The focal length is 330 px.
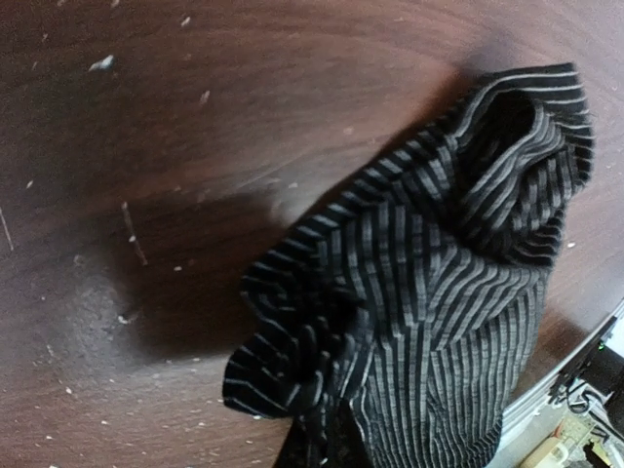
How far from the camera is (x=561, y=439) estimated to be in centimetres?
55.2

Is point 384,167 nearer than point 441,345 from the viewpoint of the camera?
Yes

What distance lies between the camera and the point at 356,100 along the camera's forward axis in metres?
0.087

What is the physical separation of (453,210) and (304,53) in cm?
6.8

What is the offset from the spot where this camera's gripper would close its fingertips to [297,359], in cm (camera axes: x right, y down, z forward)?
(-0.7, -2.1, -1.0)

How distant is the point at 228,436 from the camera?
12.0 cm

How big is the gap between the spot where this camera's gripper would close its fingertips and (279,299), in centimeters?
3.8

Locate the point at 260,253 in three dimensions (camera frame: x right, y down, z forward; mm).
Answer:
(-17, 3, 94)

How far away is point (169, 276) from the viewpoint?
85mm

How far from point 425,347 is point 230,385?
7.6cm

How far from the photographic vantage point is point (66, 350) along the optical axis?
7.8cm

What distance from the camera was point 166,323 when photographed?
0.089 m

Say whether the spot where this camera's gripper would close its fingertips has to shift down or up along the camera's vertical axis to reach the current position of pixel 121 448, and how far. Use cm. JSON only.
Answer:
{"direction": "down", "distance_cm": 3.2}

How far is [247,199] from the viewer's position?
8.6cm

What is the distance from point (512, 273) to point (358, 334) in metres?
0.072

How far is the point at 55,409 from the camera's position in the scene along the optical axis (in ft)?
0.269

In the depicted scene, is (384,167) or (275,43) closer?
(275,43)

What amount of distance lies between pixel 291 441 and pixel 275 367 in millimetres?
21

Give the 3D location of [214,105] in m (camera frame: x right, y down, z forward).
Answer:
(-0.026, -0.034, 0.073)

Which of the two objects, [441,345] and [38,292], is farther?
[441,345]

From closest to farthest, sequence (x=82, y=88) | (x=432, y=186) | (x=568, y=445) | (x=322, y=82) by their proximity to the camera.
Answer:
(x=82, y=88), (x=322, y=82), (x=432, y=186), (x=568, y=445)

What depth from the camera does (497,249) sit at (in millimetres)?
111

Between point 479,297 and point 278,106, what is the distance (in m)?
0.100

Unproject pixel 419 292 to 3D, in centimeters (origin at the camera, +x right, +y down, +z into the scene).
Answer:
(3.0, 1.5, 9.7)

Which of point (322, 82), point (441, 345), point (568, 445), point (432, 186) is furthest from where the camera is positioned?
point (568, 445)

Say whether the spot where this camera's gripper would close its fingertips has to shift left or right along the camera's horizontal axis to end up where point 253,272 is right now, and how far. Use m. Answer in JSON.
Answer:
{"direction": "left", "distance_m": 0.021}

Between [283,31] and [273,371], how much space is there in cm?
8.9
